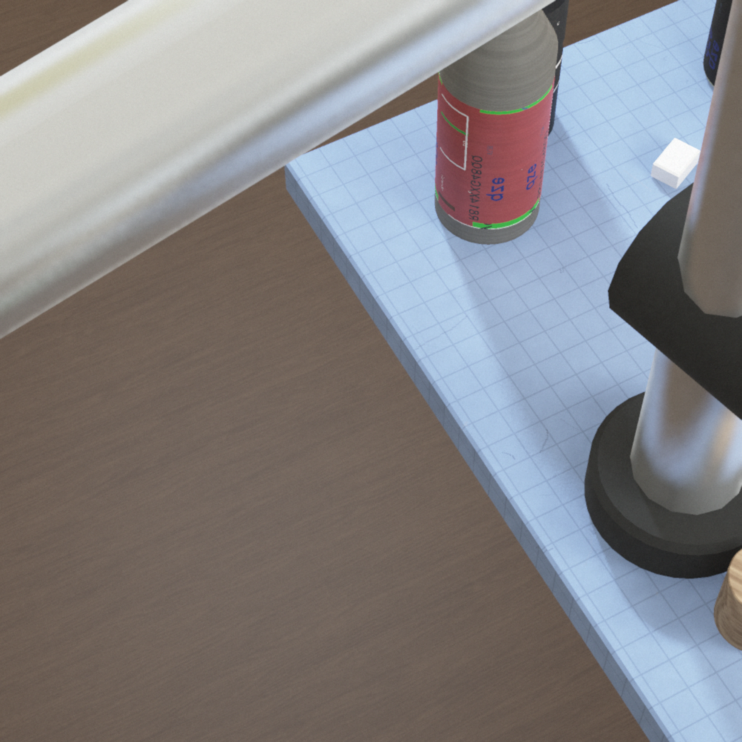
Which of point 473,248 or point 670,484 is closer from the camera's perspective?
point 670,484

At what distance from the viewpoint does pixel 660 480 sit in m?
0.838

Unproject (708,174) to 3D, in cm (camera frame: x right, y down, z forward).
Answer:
(13.4, -7.8, 65.5)

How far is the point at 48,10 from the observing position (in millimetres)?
2397

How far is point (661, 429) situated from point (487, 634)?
1072 mm

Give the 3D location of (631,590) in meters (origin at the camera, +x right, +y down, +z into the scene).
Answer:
(0.137, 0.116, 0.867)

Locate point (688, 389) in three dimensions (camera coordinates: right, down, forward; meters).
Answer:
(0.148, 0.009, 0.765)

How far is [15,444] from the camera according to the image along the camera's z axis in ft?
6.524

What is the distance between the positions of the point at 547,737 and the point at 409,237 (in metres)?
0.928

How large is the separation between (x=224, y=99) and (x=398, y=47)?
49mm

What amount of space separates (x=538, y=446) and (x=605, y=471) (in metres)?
0.059

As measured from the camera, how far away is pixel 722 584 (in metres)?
0.842

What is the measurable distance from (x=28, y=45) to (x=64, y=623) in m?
0.915

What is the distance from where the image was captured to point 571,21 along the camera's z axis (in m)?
2.372

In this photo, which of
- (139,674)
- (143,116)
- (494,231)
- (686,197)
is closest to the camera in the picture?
(143,116)

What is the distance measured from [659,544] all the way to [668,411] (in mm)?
89

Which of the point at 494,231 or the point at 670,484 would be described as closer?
the point at 670,484

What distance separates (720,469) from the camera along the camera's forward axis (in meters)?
0.815

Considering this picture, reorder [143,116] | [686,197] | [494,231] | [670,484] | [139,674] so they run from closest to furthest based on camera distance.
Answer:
[143,116], [686,197], [670,484], [494,231], [139,674]

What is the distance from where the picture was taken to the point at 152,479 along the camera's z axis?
6.427 feet

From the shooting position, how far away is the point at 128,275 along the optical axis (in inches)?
83.76

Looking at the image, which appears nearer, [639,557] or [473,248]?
[639,557]

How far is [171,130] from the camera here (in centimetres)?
42.5
